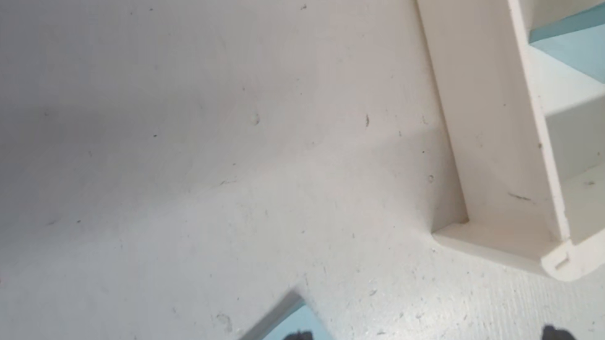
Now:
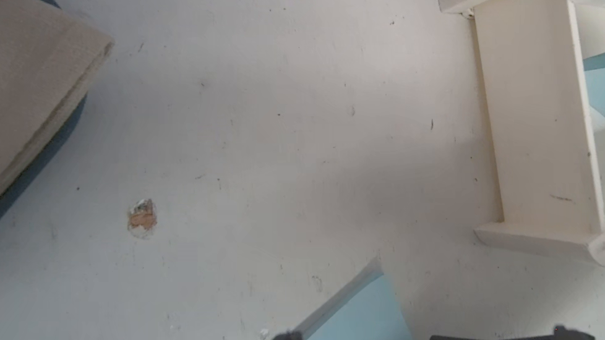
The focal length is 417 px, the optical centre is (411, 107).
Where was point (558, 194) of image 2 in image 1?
[514, 193]
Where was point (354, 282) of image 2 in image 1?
[274, 314]
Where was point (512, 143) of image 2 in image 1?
[464, 133]
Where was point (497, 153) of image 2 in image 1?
[452, 144]
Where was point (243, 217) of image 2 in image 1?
[118, 261]
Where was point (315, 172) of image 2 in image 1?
[211, 196]
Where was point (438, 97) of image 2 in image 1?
[374, 86]
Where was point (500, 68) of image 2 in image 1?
[443, 45]
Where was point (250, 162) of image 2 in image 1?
[122, 196]
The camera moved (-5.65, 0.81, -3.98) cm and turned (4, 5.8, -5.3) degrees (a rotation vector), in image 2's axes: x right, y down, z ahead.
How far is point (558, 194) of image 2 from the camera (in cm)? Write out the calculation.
Same point in image 1: (514, 193)
Lens distortion: small, but non-square pixels can throw off triangulation
Depth ≈ 22.7 cm
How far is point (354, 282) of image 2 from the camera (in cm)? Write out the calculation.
Same point in image 1: (274, 314)
Lens distortion: small, but non-square pixels can throw off triangulation
Depth ≈ 20.7 cm
